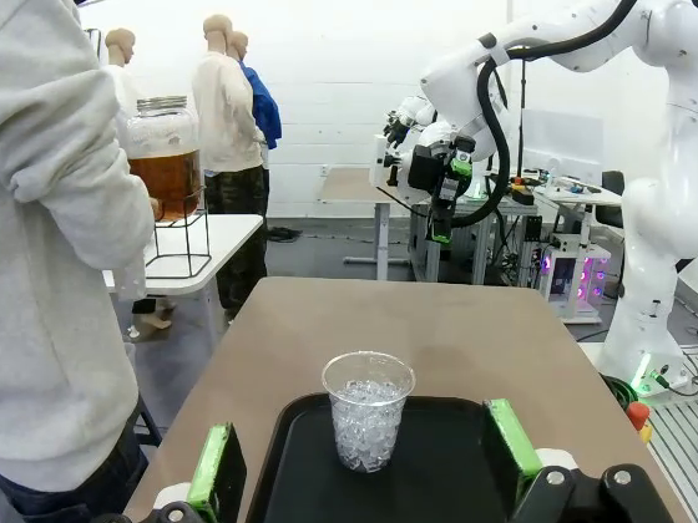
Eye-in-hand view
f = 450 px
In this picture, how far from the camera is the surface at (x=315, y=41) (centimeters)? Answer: 362.2 cm.
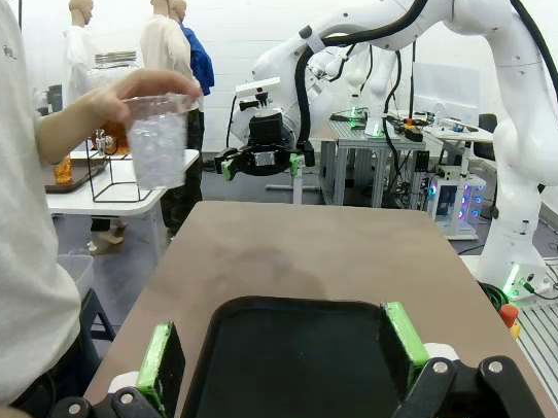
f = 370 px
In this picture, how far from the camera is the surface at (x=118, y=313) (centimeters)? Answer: 167.8 cm.
